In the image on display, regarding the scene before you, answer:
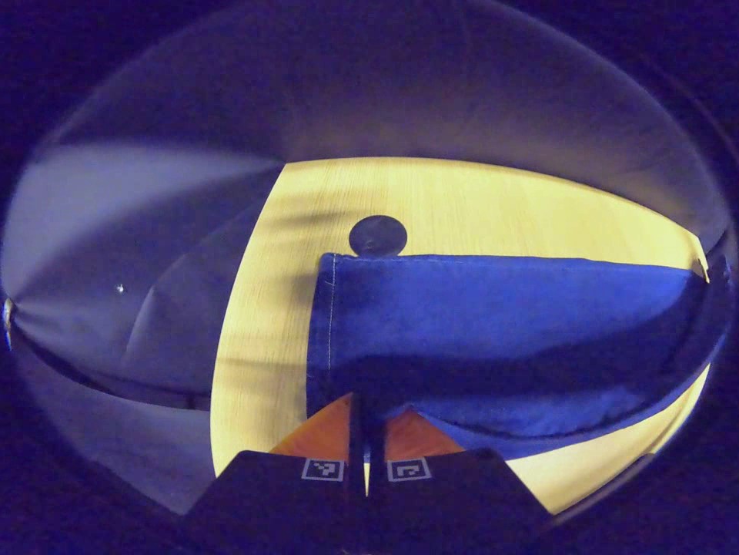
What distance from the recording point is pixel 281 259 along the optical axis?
234mm

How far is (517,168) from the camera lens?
28.4 centimetres

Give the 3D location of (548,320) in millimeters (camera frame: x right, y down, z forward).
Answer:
(161, 43, 176)

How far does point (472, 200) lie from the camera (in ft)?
0.84

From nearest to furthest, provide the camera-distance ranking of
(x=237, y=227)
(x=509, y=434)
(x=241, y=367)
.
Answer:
(x=509, y=434), (x=241, y=367), (x=237, y=227)

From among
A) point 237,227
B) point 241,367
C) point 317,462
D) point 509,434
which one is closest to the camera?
point 317,462

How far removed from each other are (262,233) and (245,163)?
0.483ft

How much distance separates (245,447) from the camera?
14.9 cm

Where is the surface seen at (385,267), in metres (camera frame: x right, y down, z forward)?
(0.014, -0.009, 0.210)

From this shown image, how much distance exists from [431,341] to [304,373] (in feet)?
0.35

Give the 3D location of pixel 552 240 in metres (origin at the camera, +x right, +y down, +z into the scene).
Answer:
(0.211, -0.050, 0.224)

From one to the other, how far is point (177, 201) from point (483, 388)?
43.0cm

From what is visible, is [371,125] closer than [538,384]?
No

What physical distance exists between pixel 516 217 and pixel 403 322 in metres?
0.19

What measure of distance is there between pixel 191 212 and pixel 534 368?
1.498 feet

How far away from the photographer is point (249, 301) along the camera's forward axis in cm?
21.5

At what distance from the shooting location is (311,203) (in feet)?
0.88

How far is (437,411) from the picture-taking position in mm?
147

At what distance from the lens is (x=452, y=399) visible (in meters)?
0.15

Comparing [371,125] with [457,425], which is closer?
[457,425]

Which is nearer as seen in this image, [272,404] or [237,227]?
[272,404]

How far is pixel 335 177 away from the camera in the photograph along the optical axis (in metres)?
0.29

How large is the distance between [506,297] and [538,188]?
0.696 feet
